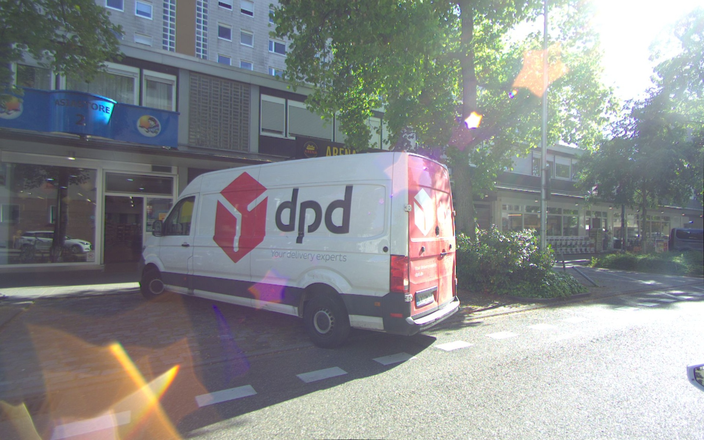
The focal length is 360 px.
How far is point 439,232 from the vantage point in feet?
16.9

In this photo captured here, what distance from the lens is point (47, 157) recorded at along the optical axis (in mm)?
10854

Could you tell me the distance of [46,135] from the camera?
923cm

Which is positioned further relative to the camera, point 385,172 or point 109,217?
point 109,217

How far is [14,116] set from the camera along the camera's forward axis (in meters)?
8.84

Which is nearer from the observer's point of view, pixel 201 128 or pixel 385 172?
pixel 385 172

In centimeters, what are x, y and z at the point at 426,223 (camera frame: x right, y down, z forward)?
(96, 1, 483)

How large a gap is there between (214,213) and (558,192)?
68.9 ft

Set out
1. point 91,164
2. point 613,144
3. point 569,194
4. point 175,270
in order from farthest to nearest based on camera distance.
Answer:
point 569,194 > point 613,144 > point 91,164 > point 175,270

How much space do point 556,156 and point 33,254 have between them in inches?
1104

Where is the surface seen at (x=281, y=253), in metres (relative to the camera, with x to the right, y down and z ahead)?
(-1.05, 0.43, 5.18)

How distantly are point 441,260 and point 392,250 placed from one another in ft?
4.02

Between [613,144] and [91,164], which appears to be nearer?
[91,164]

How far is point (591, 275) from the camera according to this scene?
12.1m

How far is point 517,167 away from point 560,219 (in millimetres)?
5560

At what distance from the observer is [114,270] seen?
1050 cm

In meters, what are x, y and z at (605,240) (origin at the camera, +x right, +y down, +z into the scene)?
(19.14, 1.33, 27.55)

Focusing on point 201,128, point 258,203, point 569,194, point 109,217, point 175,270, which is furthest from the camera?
point 109,217

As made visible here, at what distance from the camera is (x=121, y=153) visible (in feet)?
38.4

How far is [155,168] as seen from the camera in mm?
13923

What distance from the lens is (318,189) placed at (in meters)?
4.99

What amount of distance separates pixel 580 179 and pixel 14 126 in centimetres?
2230

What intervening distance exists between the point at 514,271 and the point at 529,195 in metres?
15.5
